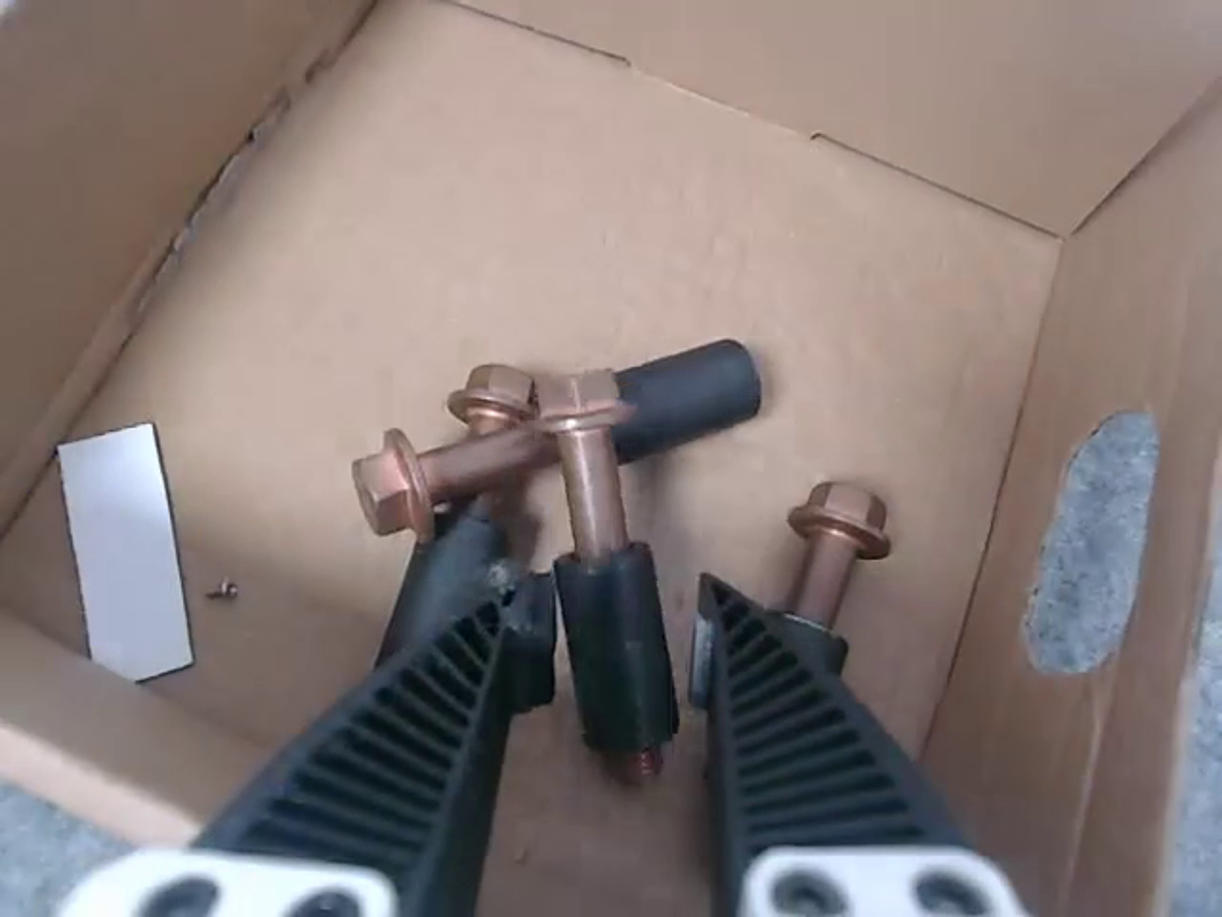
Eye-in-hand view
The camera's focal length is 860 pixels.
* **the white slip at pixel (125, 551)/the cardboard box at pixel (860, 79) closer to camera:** the white slip
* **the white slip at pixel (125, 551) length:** 0.050 m
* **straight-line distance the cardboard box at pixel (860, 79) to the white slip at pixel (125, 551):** 0.184 m
